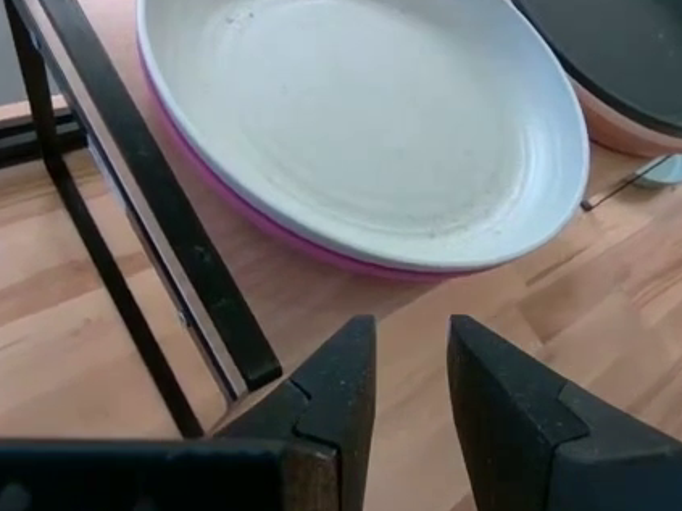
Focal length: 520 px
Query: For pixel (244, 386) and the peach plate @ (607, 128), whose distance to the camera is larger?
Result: peach plate @ (607, 128)
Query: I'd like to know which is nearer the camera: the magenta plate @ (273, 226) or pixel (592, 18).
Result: magenta plate @ (273, 226)
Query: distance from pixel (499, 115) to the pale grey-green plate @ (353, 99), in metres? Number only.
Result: 0.075
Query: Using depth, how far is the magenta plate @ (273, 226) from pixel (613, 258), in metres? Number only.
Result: 0.409
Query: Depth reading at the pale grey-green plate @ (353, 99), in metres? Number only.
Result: 0.233
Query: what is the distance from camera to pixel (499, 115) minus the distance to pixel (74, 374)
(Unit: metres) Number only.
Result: -0.041
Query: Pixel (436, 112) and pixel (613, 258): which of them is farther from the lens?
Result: pixel (613, 258)
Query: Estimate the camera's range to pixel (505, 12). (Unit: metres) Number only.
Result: 0.262
